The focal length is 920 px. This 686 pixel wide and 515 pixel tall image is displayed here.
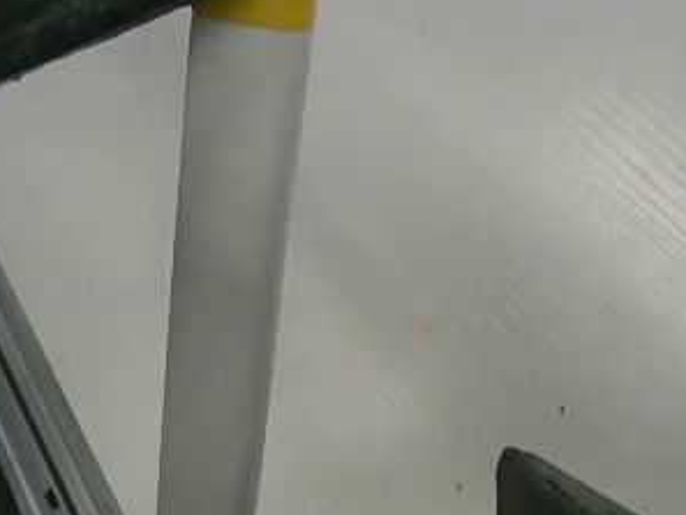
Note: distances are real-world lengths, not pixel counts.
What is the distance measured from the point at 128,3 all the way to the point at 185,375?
41mm

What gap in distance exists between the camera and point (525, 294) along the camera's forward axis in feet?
1.046

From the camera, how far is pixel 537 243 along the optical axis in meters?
0.322

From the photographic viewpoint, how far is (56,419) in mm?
416

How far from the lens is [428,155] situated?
0.353 metres

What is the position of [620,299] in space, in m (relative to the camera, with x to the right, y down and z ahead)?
(0.089, 0.014, 0.303)

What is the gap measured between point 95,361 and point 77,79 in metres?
0.152

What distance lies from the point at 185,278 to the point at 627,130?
25.1 cm

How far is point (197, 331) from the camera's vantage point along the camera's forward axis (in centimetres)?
9.8

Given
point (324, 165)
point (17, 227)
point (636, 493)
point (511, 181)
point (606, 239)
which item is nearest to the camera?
point (636, 493)

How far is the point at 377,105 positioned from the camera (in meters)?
0.371

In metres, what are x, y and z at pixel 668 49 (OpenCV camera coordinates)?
(0.107, -0.068, 0.318)

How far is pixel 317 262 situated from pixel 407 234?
1.57 inches

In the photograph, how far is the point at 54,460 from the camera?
0.409m

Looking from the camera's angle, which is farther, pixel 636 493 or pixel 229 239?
pixel 636 493

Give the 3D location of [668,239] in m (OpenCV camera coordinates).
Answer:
(0.103, -0.005, 0.300)

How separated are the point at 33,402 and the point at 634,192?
0.934ft

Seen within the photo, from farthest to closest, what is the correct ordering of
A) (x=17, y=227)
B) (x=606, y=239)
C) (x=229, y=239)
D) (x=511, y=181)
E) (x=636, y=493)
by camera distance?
(x=17, y=227), (x=511, y=181), (x=606, y=239), (x=636, y=493), (x=229, y=239)

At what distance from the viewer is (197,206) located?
94mm

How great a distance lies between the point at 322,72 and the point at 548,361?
0.158m

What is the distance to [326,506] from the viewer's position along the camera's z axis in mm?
333

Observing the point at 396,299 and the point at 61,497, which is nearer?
the point at 396,299

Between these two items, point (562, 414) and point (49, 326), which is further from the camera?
point (49, 326)
